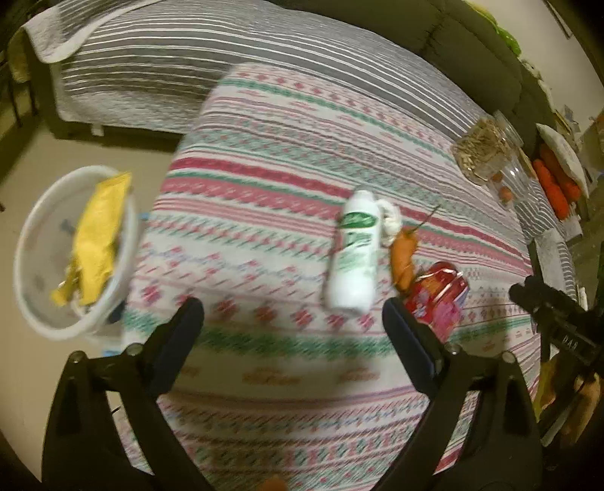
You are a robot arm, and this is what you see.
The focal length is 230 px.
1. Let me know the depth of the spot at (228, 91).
approximately 254 mm
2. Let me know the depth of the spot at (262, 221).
approximately 191 mm
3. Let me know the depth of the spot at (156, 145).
approximately 557 mm
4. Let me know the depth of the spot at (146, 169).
approximately 522 mm
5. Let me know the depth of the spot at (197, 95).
approximately 376 mm
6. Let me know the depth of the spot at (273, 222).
approximately 193 mm
